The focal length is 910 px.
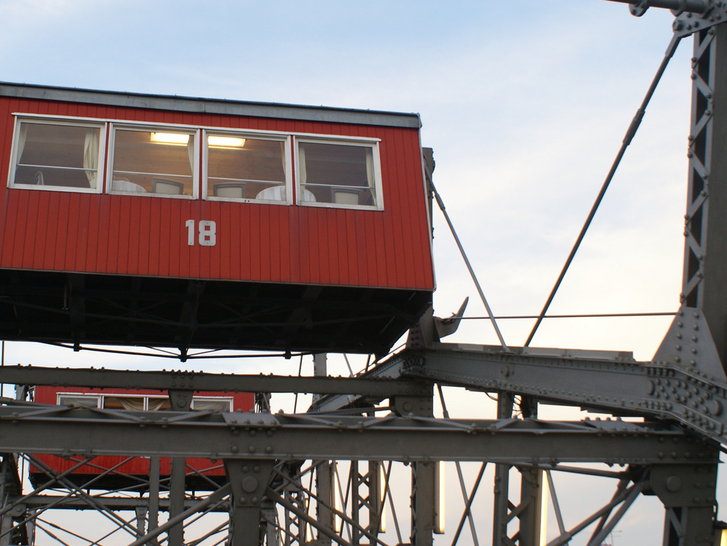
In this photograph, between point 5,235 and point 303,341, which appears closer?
point 5,235

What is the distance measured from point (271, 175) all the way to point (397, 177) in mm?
2010

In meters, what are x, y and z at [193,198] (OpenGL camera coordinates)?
(-2.58, 1.13, -13.53)

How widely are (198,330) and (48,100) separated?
521cm

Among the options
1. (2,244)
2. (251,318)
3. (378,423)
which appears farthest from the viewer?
(251,318)

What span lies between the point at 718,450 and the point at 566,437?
1.61 m

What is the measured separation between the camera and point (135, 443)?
9.09 meters

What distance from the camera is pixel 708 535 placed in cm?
992

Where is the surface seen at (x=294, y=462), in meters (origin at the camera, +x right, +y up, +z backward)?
(-1.54, -4.24, -20.30)

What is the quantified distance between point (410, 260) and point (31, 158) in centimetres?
601

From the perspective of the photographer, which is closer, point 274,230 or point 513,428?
point 513,428

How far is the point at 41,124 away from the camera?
13.5 metres

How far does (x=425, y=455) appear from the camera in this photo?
32.0ft

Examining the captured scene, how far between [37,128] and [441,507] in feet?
30.5

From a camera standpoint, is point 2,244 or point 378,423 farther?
point 2,244

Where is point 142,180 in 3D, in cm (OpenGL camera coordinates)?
(-341, 142, -1375)

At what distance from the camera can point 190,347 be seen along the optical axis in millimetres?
17706

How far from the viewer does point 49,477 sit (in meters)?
30.4

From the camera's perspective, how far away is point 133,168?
45.1 ft

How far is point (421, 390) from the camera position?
16151 mm

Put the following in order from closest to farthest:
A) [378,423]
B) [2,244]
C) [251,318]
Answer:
1. [378,423]
2. [2,244]
3. [251,318]

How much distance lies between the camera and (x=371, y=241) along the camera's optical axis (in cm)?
1400

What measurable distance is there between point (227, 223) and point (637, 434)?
655 centimetres
